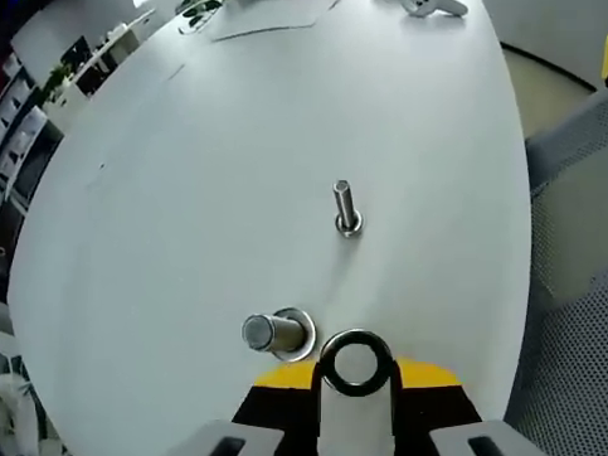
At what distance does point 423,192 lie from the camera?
0.201m

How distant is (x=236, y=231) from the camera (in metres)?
0.229

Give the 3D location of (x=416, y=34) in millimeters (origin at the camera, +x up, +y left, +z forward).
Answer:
(311, -157, 311)

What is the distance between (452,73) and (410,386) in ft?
1.125

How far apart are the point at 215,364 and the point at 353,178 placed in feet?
0.632

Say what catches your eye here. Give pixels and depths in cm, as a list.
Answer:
- thinner stud [346,209]: 16.9 cm
- dark metal washer [356,364]: 16.2 cm
- thick threaded stud [275,333]: 12.0 cm
- white table [184,190]: 26.8 cm

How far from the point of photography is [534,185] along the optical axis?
188 millimetres

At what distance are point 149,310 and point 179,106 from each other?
0.978 feet

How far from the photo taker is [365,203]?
0.687 feet

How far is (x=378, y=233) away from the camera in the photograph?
0.645 feet

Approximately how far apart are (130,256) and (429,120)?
352 mm

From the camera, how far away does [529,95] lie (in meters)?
1.114

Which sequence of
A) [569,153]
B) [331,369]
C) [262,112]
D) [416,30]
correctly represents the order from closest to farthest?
[331,369] → [569,153] → [262,112] → [416,30]

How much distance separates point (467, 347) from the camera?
14.6 centimetres

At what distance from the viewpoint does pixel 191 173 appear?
0.905 ft

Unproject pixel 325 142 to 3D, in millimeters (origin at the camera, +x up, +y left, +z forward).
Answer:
(81, -18, 245)

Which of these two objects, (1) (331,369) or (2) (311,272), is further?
(2) (311,272)

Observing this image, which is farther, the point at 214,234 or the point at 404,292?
the point at 214,234
